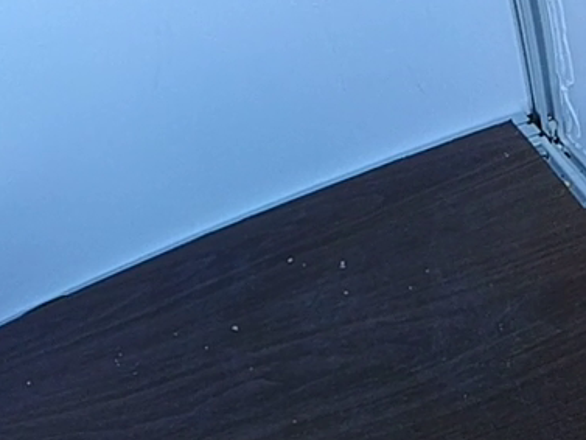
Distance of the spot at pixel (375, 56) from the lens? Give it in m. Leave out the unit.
0.509
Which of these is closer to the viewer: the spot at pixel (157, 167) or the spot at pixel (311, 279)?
spot at pixel (311, 279)
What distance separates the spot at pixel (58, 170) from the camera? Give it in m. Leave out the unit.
0.567
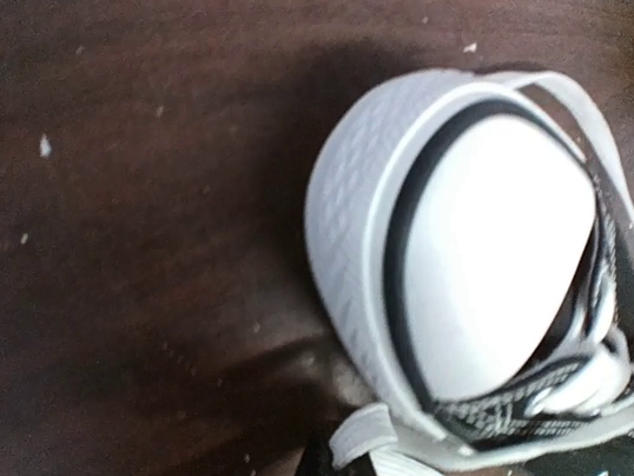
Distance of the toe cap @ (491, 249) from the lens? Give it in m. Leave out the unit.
0.065
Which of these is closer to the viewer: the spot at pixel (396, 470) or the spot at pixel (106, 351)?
spot at pixel (106, 351)
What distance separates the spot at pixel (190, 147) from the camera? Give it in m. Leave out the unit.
0.086
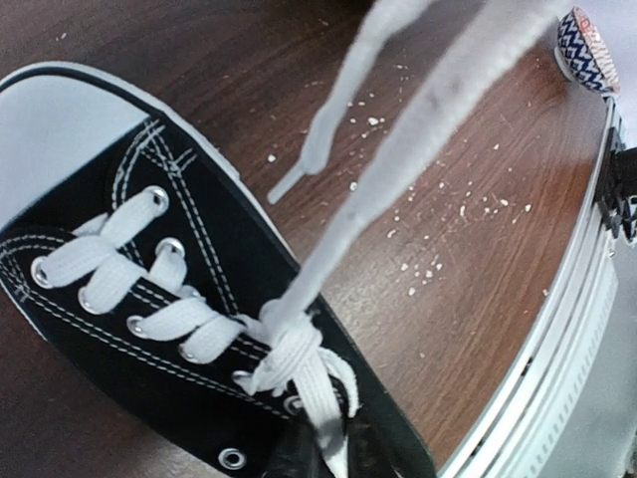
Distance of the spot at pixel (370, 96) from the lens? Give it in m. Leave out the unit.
0.170
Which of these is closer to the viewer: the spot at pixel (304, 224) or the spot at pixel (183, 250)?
spot at pixel (183, 250)
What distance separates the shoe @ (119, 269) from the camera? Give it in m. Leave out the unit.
0.076
